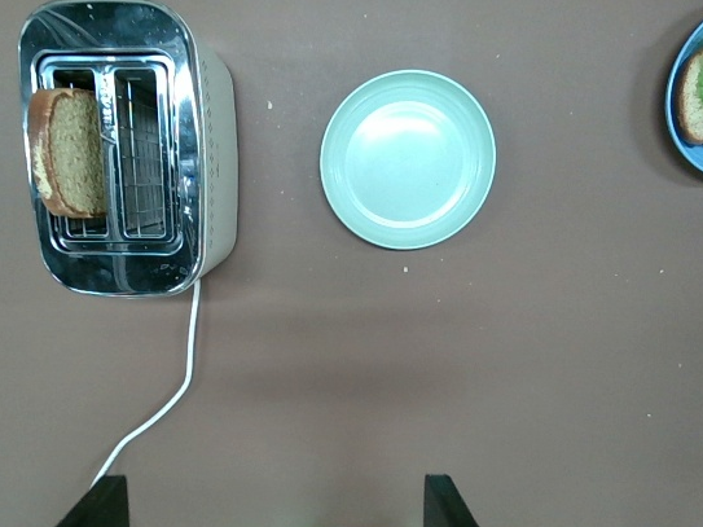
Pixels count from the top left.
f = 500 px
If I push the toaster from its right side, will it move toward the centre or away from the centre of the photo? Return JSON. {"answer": "away from the centre"}
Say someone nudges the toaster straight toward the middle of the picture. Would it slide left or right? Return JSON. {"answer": "right"}
